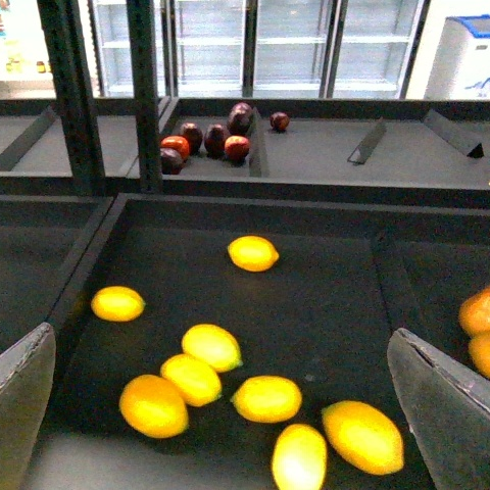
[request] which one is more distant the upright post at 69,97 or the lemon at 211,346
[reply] the upright post
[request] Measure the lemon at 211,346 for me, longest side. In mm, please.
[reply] about 89 millimeters
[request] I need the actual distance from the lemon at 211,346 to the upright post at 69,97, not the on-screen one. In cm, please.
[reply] about 56.2 centimeters
